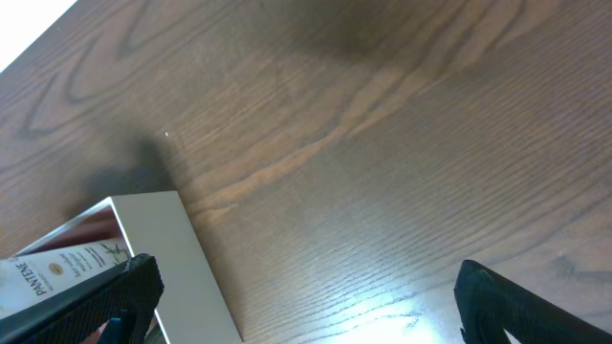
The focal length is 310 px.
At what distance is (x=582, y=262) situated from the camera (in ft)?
0.834

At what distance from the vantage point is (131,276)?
82 millimetres

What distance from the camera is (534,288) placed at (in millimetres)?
264

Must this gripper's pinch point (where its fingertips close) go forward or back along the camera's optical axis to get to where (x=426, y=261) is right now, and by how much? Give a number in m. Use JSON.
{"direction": "forward", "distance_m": 0.193}

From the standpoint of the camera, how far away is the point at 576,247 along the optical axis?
25.5cm

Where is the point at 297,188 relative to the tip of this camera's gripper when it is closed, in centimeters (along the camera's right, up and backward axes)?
(-0.5, 1.6, -22.8)

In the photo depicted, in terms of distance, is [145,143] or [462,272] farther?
[145,143]

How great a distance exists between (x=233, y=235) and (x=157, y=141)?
0.148 m

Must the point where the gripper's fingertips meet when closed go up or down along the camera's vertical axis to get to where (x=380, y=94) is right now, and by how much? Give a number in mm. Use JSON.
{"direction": "up", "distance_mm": 109}

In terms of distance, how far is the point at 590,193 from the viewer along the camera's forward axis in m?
0.253

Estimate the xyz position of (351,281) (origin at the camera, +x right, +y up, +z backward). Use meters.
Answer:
(0.048, -0.110, -0.307)

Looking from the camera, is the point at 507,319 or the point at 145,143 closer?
the point at 507,319

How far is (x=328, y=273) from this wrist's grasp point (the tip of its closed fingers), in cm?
23.1

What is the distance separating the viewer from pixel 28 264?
0.235 m

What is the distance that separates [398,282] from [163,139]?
30.5cm

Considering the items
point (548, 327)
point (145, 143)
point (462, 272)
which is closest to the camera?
point (548, 327)

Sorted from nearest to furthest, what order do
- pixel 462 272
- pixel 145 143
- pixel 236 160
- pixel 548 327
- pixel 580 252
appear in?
pixel 548 327, pixel 462 272, pixel 580 252, pixel 236 160, pixel 145 143

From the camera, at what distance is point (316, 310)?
0.317 meters

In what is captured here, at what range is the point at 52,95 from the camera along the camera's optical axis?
0.420 metres

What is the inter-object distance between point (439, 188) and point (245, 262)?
0.701 feet

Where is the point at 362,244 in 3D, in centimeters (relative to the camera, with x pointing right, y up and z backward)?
(5.9, -7.2, -30.4)

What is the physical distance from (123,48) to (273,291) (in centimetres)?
34.8

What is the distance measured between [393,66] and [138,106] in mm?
302

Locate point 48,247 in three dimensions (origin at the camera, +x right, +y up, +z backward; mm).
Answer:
(-267, -81, -322)

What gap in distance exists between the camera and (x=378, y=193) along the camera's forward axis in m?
0.300

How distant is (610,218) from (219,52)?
0.397m
